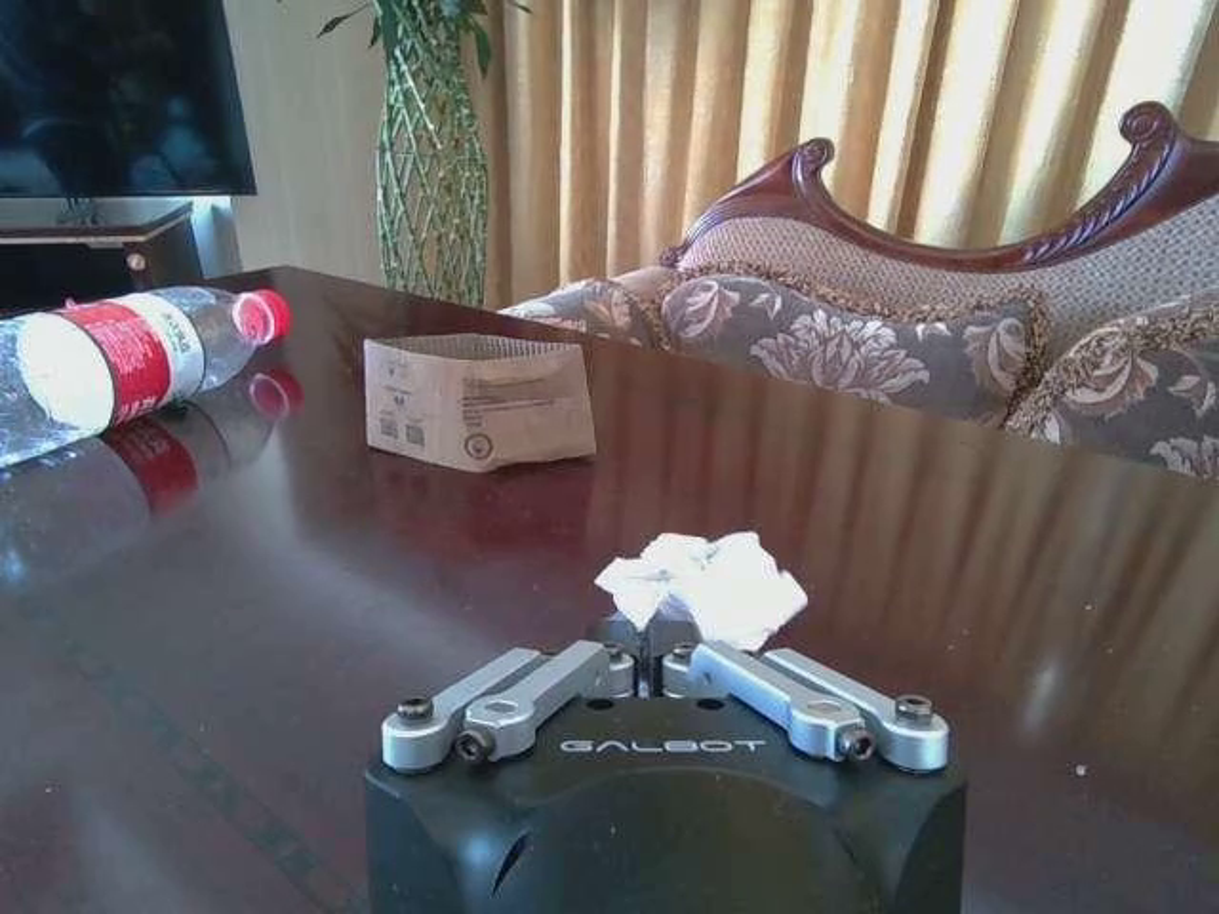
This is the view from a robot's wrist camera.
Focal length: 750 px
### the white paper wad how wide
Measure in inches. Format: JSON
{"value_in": 2.5}

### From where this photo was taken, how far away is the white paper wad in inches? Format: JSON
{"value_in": 13.0}

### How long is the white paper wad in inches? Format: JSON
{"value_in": 4.2}

